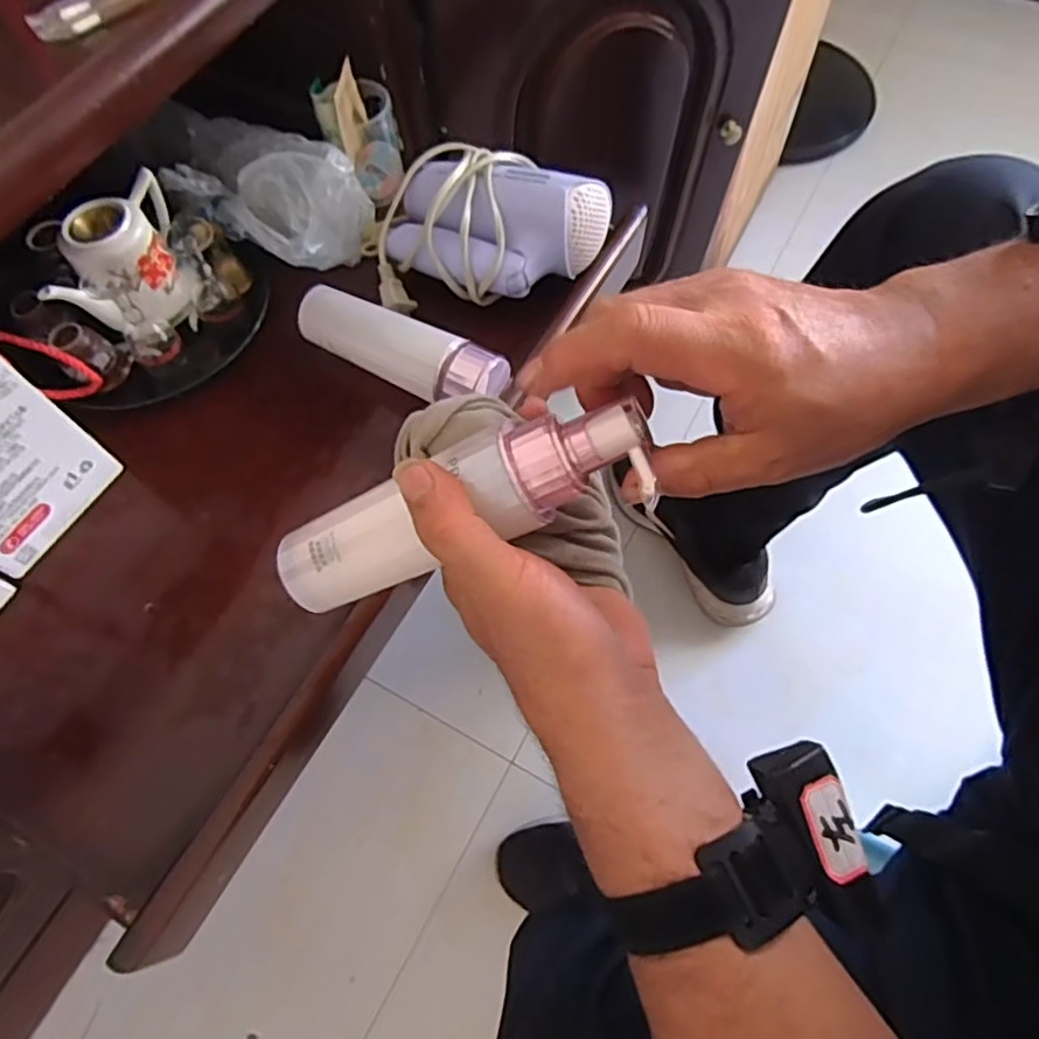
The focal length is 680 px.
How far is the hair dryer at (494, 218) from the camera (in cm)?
52.4
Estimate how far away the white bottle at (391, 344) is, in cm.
49.7
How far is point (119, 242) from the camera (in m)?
0.488
